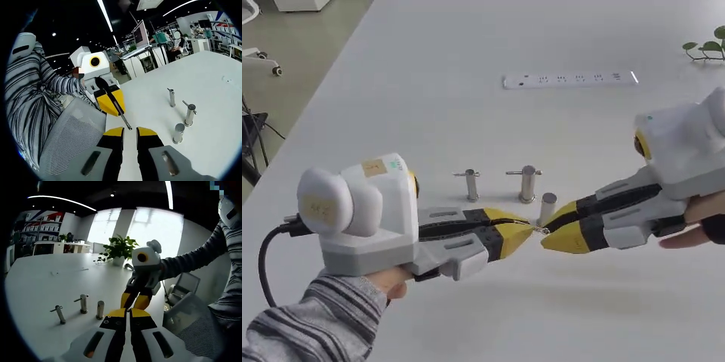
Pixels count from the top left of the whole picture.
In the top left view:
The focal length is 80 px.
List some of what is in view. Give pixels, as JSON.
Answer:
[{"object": "mesh chair", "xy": [72, 136]}, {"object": "thin cotter pin", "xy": [126, 122]}]

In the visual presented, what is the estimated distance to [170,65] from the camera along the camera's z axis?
502 mm

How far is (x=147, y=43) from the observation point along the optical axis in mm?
547

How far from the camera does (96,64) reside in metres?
0.179

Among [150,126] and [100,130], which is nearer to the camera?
[150,126]

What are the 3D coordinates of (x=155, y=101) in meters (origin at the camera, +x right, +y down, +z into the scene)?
(0.114, 0.035, 0.291)

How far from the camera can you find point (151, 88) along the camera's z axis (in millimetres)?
378

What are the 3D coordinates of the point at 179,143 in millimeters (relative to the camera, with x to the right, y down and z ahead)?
(126, 122, 126)

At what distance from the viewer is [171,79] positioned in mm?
362

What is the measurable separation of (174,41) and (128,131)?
8.696ft

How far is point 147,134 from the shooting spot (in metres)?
0.082

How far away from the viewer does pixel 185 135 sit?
5.26 inches

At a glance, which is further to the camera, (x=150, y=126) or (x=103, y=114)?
(x=103, y=114)

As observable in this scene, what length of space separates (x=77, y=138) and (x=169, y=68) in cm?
61.3

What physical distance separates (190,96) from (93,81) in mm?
316

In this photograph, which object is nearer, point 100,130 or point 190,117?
point 190,117

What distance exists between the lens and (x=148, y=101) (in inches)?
12.11

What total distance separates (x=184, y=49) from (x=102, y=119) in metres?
2.622
